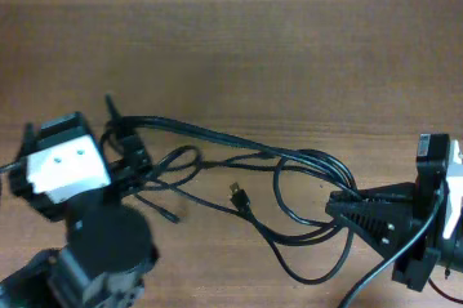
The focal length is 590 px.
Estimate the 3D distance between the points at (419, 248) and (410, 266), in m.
0.025
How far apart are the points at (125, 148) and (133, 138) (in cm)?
1.8
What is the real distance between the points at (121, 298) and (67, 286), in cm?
4.7
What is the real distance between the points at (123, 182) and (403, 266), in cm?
27.1
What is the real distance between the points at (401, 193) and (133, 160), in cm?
25.6
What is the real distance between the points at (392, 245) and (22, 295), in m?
0.335
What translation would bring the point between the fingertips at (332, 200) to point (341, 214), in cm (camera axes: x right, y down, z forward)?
0.8, 1.4, -0.2
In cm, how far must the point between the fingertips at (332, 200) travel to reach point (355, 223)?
3.1
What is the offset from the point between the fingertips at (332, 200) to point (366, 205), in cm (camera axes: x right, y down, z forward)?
2.7, 0.1, -2.7
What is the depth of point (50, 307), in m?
0.482
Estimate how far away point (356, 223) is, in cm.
57.0
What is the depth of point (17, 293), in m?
0.479
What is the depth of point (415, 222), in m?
0.522
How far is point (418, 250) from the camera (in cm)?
54.8
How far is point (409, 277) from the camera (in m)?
0.535
